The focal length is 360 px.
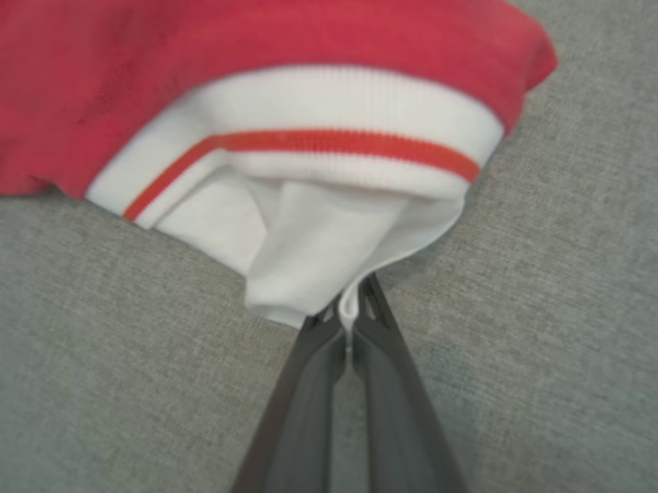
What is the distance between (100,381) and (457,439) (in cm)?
10.4

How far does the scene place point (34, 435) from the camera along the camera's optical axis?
0.104m

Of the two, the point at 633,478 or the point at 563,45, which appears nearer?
the point at 633,478

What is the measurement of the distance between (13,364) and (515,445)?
6.02 inches

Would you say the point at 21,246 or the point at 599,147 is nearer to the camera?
the point at 599,147

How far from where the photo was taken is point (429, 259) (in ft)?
0.317

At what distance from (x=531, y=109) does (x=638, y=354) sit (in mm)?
72

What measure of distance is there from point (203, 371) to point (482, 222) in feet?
0.293

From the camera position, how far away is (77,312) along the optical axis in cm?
11.0

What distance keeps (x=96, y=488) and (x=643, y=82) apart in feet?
0.657

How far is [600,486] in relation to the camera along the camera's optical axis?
0.271 feet

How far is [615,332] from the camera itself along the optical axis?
88mm

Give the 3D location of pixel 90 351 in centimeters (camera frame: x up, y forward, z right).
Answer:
(-3.2, 10.7, -7.3)

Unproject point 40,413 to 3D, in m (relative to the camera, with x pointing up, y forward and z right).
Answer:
(-0.052, 0.106, -0.089)

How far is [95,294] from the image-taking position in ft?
0.360

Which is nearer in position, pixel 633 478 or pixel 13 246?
pixel 633 478

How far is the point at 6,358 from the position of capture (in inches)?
4.44

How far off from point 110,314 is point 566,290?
5.17 inches

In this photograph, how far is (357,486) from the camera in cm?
9.1

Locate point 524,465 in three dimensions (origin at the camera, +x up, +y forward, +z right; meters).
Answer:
(-0.055, 0.086, 0.049)

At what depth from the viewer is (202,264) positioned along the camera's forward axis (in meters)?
0.106
